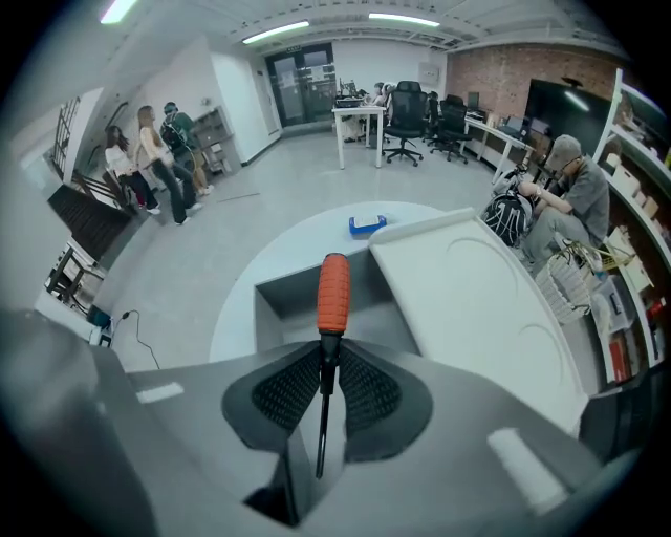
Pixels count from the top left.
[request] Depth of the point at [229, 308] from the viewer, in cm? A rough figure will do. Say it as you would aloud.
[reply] Twenty-one centimetres.
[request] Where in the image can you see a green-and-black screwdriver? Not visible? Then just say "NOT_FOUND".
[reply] NOT_FOUND
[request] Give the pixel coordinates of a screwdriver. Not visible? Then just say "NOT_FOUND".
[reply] [332, 295]
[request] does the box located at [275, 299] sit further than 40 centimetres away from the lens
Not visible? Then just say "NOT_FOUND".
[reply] No.
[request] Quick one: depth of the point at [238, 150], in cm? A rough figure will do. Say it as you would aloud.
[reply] Two hundred forty-nine centimetres.
